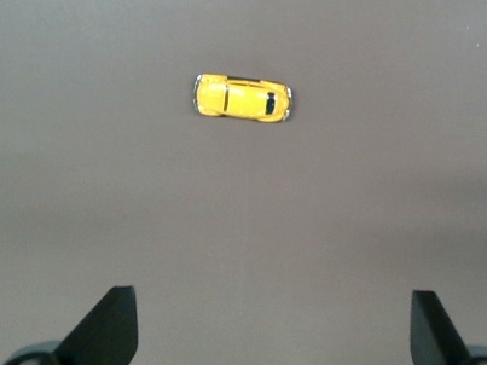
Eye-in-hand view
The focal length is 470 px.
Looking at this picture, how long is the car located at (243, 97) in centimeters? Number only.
11.1

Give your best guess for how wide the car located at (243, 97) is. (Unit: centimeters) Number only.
4.3

